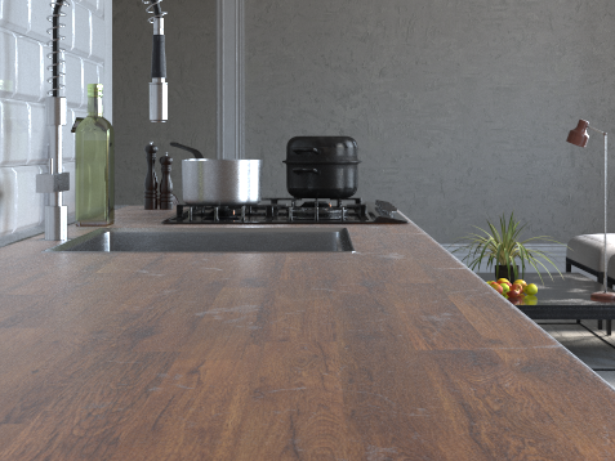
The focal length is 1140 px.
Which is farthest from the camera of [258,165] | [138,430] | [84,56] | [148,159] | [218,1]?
[218,1]

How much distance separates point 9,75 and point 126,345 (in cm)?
115

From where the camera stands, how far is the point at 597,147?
820 cm

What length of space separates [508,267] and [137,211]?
3117 mm

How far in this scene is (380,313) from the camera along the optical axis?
110cm

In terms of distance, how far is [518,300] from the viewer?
208 inches

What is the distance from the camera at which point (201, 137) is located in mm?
10560

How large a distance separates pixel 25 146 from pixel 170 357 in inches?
50.6

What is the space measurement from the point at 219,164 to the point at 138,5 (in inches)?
332

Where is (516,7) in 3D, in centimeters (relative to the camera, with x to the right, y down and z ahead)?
(151, -161, 813)

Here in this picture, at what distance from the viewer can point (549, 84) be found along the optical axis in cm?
816

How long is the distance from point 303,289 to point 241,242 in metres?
0.90

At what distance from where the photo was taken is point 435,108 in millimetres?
8183

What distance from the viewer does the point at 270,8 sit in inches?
321

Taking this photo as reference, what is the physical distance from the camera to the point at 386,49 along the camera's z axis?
816 centimetres

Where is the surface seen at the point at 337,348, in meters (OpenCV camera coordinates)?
(0.02, 0.09, 0.91)

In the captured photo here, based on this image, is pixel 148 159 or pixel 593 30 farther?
pixel 593 30

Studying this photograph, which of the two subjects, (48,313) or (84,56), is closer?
(48,313)

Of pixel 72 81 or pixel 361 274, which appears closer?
pixel 361 274

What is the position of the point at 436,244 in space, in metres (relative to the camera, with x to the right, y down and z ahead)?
(0.21, 0.02, 1.84)

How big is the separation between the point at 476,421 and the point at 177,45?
10.1m

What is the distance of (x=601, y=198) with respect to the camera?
823cm

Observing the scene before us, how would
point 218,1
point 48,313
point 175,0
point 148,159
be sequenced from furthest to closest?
point 175,0
point 218,1
point 148,159
point 48,313
